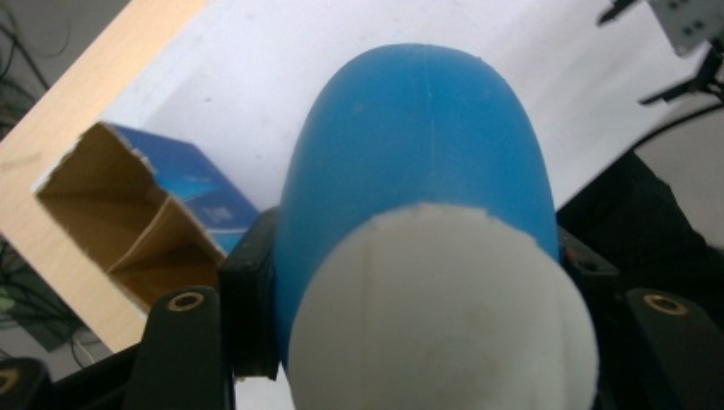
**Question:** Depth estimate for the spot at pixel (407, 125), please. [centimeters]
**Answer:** 7.0 cm

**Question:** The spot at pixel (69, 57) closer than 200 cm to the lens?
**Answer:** yes

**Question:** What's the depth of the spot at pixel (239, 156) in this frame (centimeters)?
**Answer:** 49.3 cm

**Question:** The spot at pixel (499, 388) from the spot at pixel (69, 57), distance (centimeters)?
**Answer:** 162.4 cm

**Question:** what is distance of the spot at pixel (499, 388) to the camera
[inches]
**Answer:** 1.9 in

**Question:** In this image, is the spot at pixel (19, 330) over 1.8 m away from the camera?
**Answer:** no

